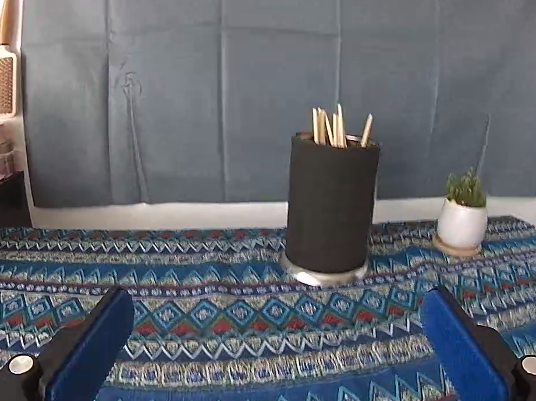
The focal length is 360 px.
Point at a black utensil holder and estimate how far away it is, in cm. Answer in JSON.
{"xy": [330, 205], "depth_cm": 39.1}
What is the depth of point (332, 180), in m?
0.383
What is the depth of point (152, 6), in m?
0.525
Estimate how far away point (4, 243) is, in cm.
42.9
